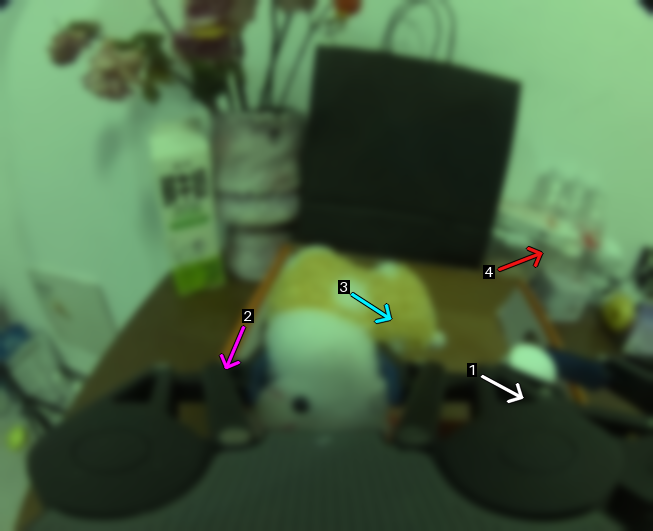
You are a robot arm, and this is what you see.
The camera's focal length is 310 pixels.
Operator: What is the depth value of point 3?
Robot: 14.7cm
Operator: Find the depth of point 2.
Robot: 10.0cm
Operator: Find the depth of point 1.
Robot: 7.4cm
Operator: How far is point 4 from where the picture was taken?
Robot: 37.4cm
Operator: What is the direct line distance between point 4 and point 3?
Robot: 37.4cm
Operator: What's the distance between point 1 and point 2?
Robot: 9.9cm
